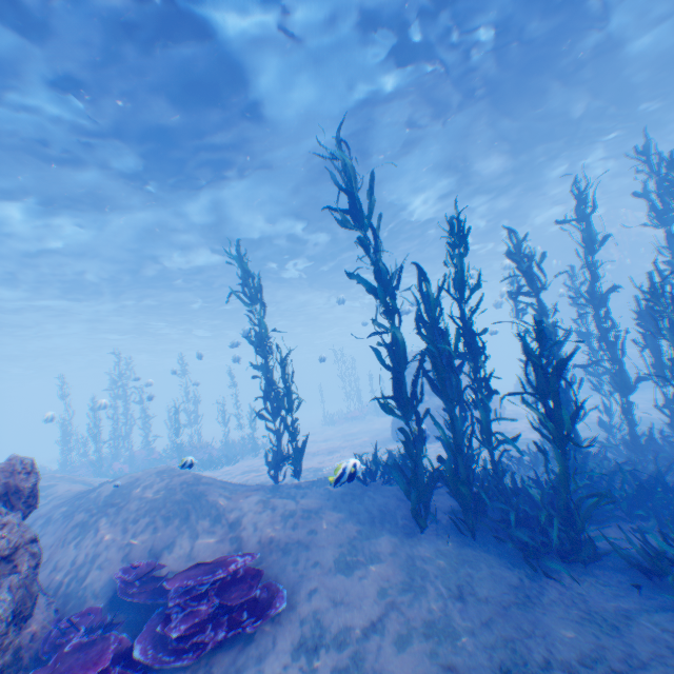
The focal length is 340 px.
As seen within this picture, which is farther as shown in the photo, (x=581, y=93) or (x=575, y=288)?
(x=581, y=93)

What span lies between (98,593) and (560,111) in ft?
65.9

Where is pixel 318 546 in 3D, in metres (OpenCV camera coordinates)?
(-0.31, 3.53, 5.69)

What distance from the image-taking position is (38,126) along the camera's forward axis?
10.6 m

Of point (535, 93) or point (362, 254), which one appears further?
point (362, 254)

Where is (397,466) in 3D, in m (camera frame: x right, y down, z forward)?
(1.14, 2.42, 6.32)

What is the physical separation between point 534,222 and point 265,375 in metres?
24.4

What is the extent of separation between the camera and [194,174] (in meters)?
13.8

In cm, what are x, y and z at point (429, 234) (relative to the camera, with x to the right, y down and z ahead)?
(645, -718, 2358)

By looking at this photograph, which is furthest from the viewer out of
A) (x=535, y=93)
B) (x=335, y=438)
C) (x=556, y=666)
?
(x=335, y=438)

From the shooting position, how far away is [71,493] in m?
8.63

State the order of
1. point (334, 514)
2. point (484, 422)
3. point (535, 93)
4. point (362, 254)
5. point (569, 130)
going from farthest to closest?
point (362, 254)
point (569, 130)
point (535, 93)
point (334, 514)
point (484, 422)

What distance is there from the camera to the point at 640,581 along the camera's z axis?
459 centimetres

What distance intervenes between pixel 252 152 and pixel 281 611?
14.1m

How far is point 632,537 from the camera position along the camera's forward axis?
563 cm

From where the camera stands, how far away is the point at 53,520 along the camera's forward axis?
7086 millimetres

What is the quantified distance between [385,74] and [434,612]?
13453 millimetres

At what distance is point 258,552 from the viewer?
580cm

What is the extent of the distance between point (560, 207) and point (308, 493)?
25144 mm

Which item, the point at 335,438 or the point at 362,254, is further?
the point at 362,254

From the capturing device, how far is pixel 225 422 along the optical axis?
23391 millimetres

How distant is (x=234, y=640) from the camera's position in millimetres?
4438

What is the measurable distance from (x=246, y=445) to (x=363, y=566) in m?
19.2
